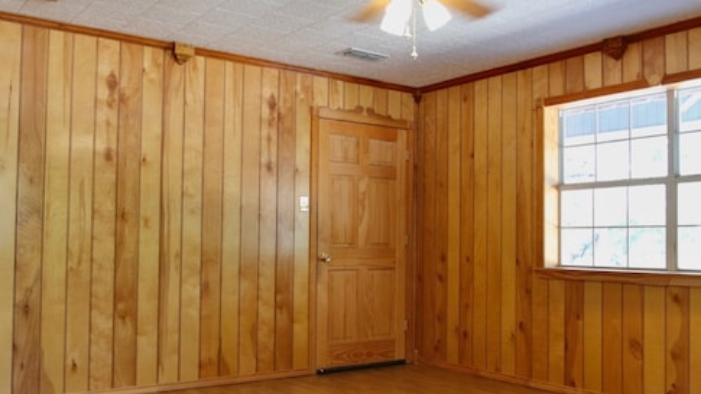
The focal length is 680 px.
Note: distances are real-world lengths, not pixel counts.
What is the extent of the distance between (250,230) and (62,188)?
1363mm

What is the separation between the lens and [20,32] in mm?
4447

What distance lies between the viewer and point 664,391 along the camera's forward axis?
4188 mm

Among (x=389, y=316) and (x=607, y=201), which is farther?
(x=389, y=316)

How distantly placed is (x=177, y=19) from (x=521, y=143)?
264 cm

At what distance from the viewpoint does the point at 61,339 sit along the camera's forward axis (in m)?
4.47

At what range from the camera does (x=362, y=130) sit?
228 inches

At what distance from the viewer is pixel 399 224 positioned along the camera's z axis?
5.98m

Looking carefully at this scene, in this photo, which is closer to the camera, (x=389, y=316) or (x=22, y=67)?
(x=22, y=67)

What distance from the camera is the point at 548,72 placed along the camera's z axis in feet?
16.5

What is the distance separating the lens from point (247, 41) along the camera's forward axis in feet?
15.9

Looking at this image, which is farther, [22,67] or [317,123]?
[317,123]

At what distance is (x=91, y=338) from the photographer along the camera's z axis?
4570 millimetres

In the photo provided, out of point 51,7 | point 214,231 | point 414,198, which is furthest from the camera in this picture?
point 414,198

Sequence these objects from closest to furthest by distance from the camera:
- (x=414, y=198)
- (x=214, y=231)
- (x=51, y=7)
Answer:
1. (x=51, y=7)
2. (x=214, y=231)
3. (x=414, y=198)

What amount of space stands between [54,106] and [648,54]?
154 inches

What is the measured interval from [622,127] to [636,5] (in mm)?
1024

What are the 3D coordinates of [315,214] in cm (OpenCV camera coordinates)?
(-28, 14, 555)

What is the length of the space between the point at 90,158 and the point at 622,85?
3.61 m

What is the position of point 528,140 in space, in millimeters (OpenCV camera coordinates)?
(1354, -429, 5119)

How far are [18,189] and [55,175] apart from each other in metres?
0.24

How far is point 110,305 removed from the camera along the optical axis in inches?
183

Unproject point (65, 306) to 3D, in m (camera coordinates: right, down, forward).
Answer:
(-1.86, 0.72, 4.50)
